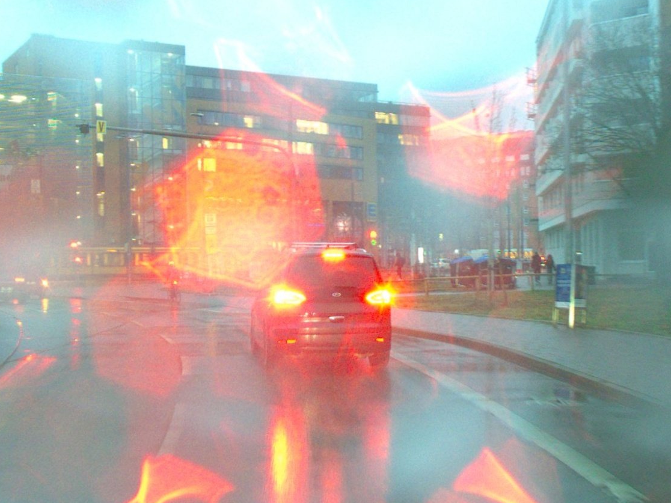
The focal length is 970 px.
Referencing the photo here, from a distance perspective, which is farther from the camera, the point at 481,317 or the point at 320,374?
the point at 481,317

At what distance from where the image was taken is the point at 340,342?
43.5 feet

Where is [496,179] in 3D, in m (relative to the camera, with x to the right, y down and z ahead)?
(4.67, -1.99, 28.03)

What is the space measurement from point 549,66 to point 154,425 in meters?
68.4

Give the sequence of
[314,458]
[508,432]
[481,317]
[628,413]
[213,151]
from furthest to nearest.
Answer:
[213,151] → [481,317] → [314,458] → [628,413] → [508,432]

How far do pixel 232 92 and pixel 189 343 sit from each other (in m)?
11.7

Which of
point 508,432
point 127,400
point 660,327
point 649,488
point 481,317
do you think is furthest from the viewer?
point 481,317

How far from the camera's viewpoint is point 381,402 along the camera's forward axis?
13284 mm

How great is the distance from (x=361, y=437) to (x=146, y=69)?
20955 millimetres

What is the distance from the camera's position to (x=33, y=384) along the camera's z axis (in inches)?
2644

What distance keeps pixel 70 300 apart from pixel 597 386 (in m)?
60.0

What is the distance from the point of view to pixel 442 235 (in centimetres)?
1345

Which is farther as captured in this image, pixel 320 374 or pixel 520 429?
pixel 320 374

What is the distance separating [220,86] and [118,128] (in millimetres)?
16275

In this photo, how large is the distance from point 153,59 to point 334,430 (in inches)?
818

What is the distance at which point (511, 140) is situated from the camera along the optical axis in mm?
27430

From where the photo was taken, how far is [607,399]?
1154cm

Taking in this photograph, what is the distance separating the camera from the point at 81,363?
67991mm

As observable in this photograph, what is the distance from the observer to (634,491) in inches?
262

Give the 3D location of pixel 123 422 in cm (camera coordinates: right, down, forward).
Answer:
(-208, 161, 974)

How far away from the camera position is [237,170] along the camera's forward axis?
156 feet

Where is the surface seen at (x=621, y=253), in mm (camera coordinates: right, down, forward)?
(16414, 103, 54644)

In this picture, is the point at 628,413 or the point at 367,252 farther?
the point at 367,252
